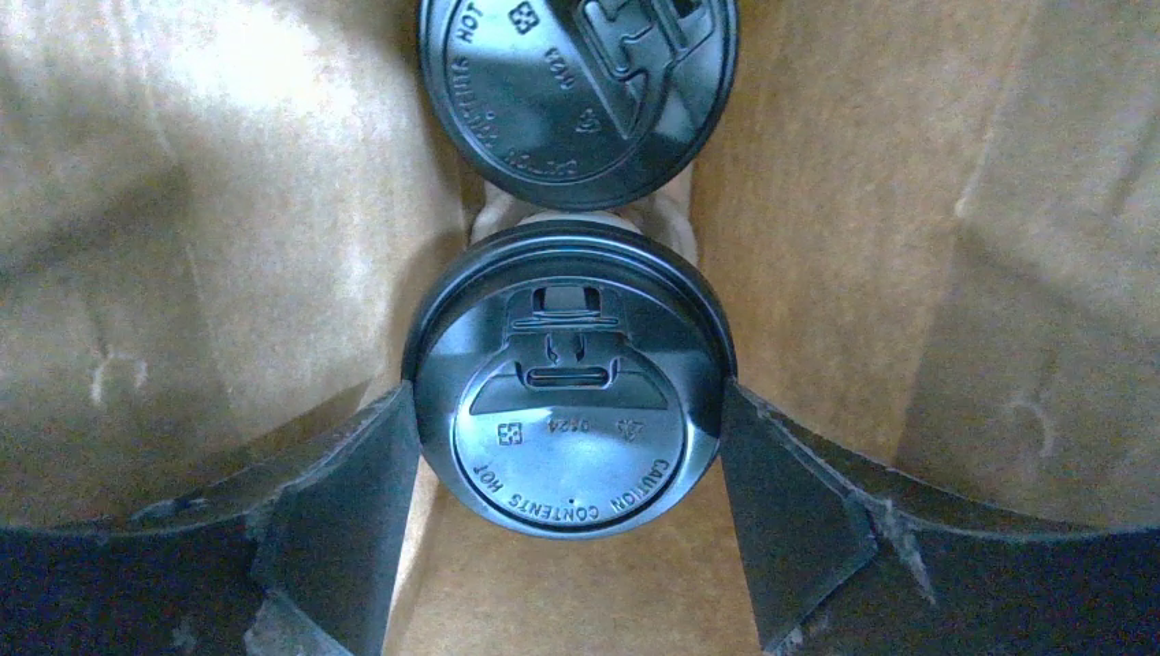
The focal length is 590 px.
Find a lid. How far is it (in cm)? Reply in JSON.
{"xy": [569, 365], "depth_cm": 13.1}
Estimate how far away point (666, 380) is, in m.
0.132
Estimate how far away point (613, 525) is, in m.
0.132
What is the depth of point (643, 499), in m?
0.130
